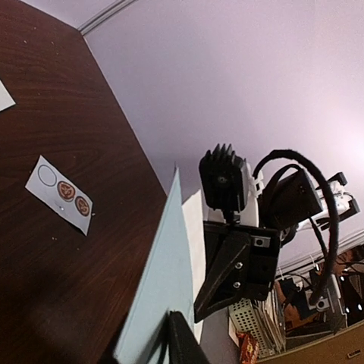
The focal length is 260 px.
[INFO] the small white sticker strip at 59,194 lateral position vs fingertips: 0.13 m to the left.
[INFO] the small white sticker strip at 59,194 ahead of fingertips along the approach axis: 0.24 m.
